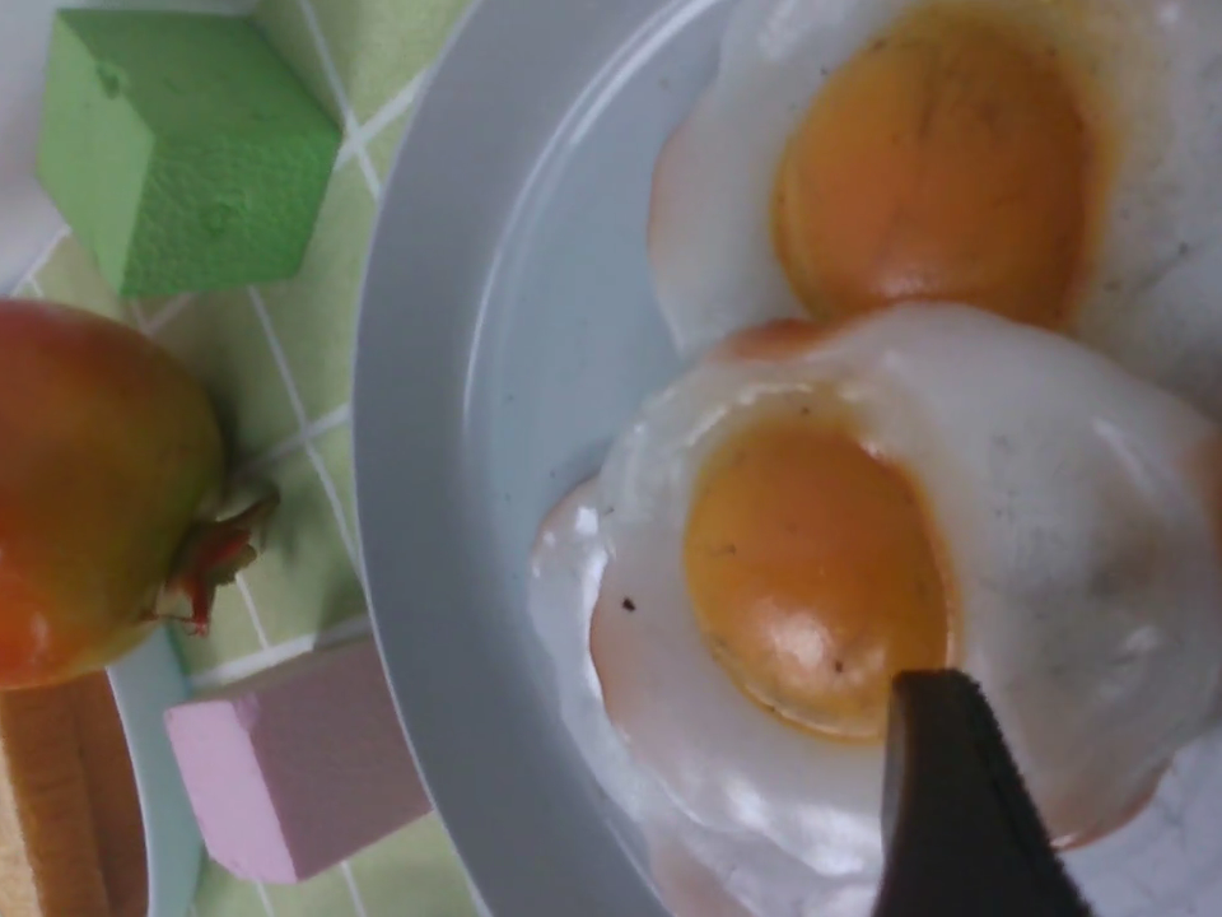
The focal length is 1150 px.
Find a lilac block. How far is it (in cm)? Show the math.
Location: (288, 740)
Edges: (264, 672), (332, 865)
Span in pixels = √((332 − 264)² + (865 − 672)²) = 205 px
Actual span ≈ 3.9 cm
Depth = focal length × actual span ÷ span in pixels = 1150 × 3.9 ÷ 205 = 21.9 cm
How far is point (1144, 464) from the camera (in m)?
0.111
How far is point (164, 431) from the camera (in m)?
0.228
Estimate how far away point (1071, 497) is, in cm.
11.5
